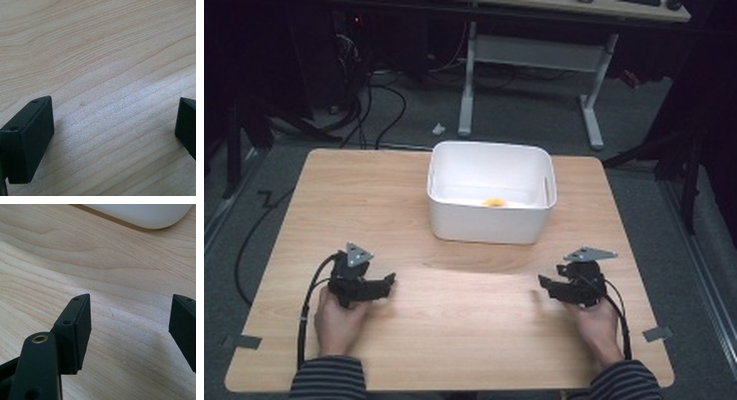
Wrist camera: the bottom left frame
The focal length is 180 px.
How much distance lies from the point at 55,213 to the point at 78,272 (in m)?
0.085

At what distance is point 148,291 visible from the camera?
13.6cm

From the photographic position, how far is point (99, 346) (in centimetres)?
12.3

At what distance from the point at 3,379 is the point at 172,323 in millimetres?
92

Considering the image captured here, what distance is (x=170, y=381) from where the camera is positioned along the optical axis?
0.349 ft

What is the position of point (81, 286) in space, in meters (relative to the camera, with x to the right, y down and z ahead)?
(-0.013, -0.012, 0.147)

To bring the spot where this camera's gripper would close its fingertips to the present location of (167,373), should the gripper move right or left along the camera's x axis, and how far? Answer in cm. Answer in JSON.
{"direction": "right", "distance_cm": 2.4}

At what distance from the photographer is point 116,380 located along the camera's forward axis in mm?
112

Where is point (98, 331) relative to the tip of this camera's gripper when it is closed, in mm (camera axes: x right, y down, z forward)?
(-20, 14, 18)

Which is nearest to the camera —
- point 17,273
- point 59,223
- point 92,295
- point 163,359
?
point 163,359

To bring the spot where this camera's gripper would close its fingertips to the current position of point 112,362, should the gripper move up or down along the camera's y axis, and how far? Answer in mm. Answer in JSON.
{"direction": "down", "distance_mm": 33}

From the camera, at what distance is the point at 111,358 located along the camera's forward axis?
0.389 ft

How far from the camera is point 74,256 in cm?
16.2

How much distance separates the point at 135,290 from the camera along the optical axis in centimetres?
13.8

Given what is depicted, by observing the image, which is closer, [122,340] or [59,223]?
[122,340]

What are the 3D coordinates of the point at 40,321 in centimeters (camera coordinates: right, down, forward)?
(-4.3, 1.4, 13.9)

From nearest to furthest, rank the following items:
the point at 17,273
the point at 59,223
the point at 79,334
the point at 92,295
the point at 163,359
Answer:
the point at 79,334
the point at 163,359
the point at 92,295
the point at 17,273
the point at 59,223

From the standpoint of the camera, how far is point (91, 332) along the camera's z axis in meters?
0.129

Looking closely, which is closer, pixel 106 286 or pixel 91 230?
pixel 106 286

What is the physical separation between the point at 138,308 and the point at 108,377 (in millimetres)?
53

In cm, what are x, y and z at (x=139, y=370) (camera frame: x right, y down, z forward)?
(2.7, 4.4, 11.2)

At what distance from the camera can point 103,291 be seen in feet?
0.466

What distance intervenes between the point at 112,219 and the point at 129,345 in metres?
0.127

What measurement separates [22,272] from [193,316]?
14.3 cm

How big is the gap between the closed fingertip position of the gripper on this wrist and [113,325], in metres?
0.023

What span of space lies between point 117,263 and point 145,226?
42 millimetres

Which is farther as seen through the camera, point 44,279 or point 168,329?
point 44,279
